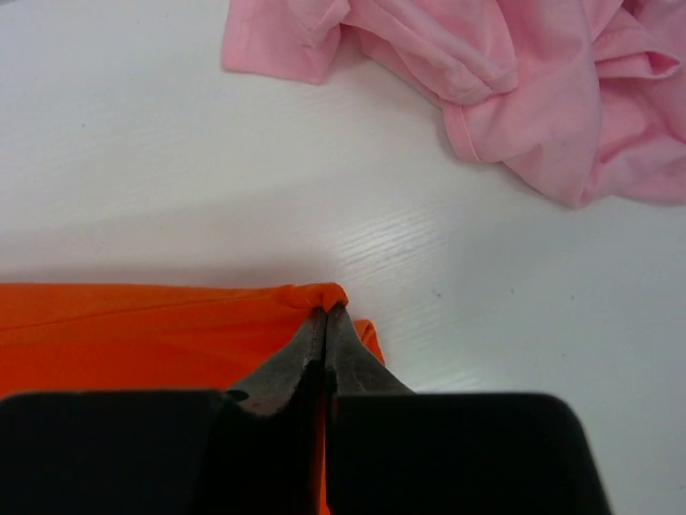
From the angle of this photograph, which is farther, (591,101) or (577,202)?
(577,202)

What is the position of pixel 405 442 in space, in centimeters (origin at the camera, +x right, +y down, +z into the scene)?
(0.5, 1.3, 3.1)

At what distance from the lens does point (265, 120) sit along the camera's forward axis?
26.9cm

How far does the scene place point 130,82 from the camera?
265 mm

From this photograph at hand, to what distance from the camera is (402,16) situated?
0.20 metres

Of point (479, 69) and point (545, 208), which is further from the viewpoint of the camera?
point (545, 208)

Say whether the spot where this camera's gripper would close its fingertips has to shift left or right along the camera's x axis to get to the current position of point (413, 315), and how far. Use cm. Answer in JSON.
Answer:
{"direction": "right", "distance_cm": 4.9}

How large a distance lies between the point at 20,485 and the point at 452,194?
270mm

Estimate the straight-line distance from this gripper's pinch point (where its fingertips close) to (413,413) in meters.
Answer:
0.12

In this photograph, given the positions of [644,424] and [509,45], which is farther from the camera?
[644,424]

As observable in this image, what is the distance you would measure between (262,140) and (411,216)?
0.11 meters

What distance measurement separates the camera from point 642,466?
27.6cm

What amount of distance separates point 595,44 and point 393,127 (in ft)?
0.41

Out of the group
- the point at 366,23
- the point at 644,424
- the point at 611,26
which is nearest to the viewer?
the point at 366,23

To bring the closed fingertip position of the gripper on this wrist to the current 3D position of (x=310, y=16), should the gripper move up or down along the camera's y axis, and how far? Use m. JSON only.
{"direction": "up", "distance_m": 0.142}

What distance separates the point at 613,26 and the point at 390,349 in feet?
0.75

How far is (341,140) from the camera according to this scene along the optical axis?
272 mm

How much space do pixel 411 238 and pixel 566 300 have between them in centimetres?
11.2

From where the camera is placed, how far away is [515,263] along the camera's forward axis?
277mm

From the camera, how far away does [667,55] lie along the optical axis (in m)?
0.24

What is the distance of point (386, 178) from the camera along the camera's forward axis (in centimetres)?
27.3

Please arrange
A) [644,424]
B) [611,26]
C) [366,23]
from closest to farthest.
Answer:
1. [366,23]
2. [611,26]
3. [644,424]

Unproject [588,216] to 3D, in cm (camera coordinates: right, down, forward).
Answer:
(16.4, -3.0, 28.2)

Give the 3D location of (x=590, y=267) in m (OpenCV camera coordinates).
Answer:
(0.163, 0.005, 0.280)

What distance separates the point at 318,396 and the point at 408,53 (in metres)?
0.21

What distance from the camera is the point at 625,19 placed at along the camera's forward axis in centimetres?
24.1

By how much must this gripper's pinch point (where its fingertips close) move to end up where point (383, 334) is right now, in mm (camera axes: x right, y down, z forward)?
(29, 27, 119)
